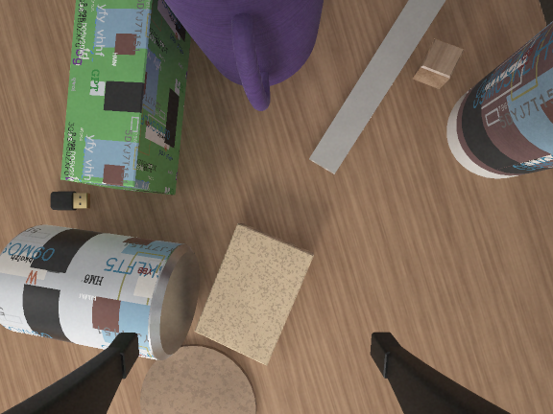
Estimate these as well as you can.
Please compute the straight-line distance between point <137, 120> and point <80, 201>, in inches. 4.2
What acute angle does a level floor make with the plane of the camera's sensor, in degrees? 6
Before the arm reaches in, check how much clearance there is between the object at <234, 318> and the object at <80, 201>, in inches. 4.6
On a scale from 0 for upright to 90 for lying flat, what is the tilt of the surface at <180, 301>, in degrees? 0
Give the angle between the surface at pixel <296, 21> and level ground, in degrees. 87
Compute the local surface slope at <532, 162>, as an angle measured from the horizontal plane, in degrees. 90
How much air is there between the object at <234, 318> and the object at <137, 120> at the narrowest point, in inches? 2.2
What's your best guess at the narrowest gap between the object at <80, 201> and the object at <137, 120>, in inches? 0.9
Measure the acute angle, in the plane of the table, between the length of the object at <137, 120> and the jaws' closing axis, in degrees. 84
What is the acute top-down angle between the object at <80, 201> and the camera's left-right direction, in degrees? 1
